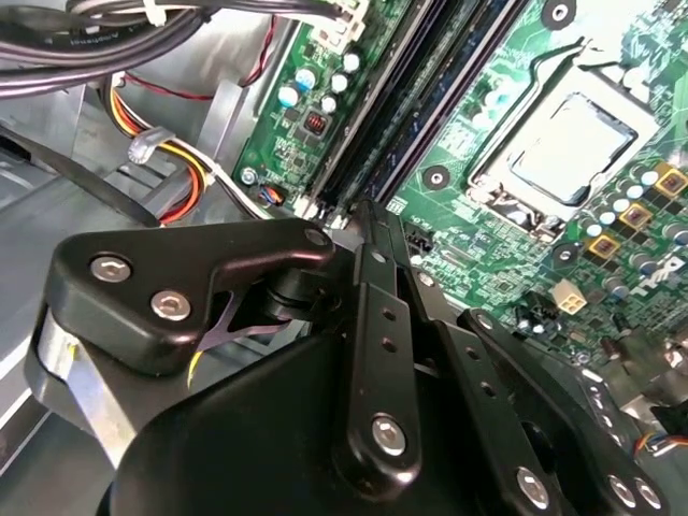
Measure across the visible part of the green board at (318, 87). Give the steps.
Real size ≈ 3.3 cm
Opposite edges: (282, 68), (354, 106)
Size in pixels = sqrt((354 - 282)^2 + (106 - 68)^2) = 81 px
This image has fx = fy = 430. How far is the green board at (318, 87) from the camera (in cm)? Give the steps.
Distance = focal length * real size / size in pixels = 430 * 3.3 / 81 = 17.5 cm
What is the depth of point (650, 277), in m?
0.206
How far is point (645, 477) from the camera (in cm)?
8.7
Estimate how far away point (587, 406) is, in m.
0.229
